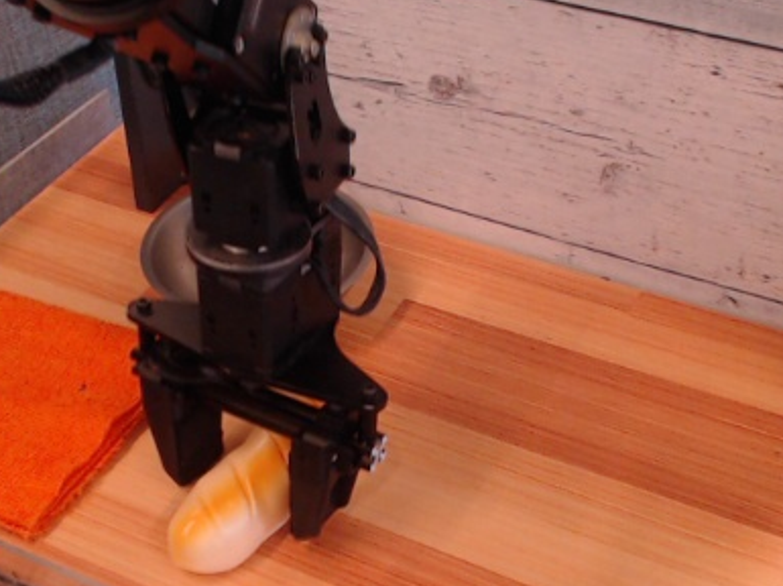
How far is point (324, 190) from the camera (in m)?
0.381
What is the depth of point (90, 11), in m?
0.269
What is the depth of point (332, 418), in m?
0.410
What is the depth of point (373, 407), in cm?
39.9
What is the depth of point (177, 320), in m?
0.430
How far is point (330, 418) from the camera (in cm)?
41.0
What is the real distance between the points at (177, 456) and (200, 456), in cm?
1.6
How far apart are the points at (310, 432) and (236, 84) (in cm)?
12.4
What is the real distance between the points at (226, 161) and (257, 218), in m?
0.019
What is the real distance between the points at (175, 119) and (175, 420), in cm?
11.7
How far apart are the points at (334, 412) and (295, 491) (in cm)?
3.3
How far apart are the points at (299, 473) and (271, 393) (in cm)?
3.1
